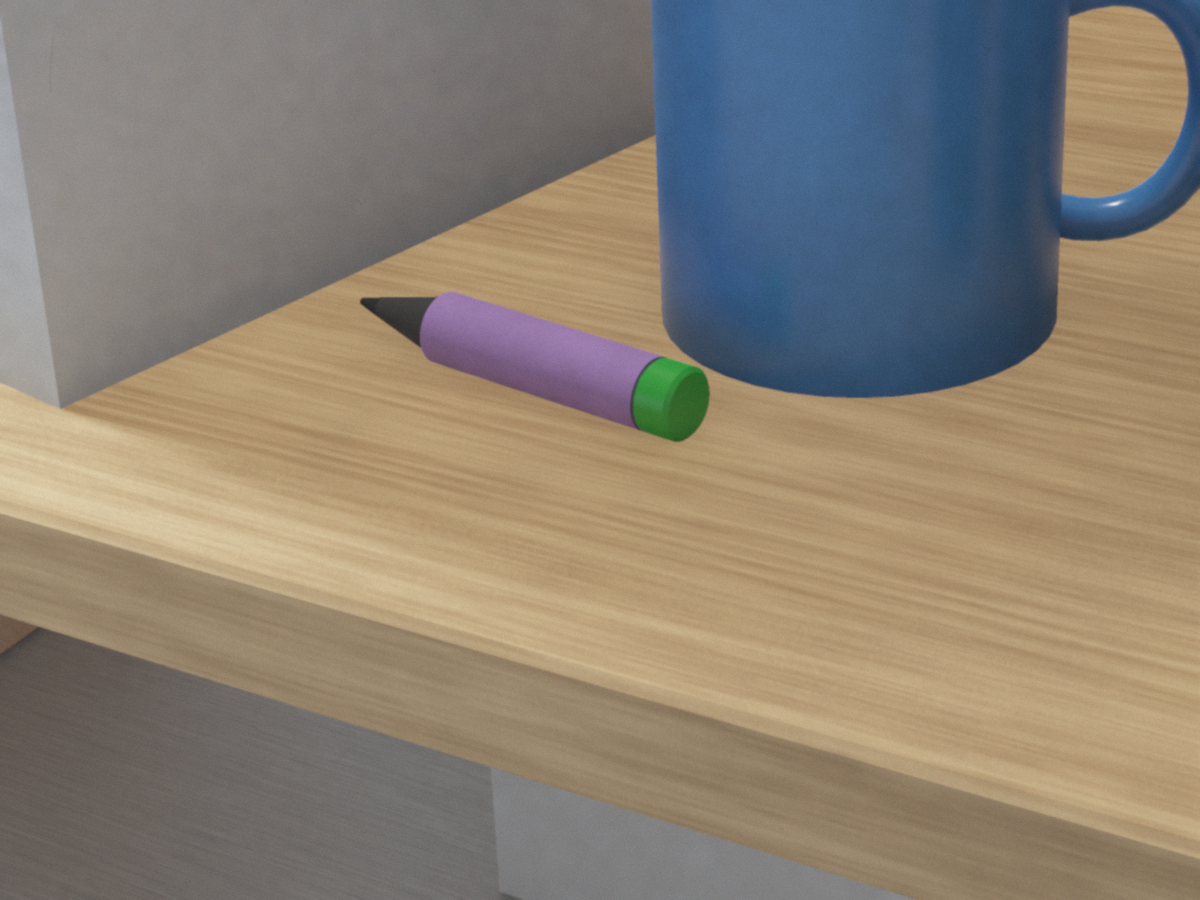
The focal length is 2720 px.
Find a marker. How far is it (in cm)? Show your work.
Pixel: (552, 361)
Edges: (522, 390), (545, 320)
Size in pixels = √((545 − 522)² + (390 − 320)²) = 74 px
Physical size ≈ 1.6 cm
Depth = focal length × physical size ÷ size in pixels = 2720 × 1.6 ÷ 74 = 58.8 cm
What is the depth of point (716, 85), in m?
0.575
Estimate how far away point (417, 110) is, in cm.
66.4
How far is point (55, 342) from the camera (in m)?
0.599
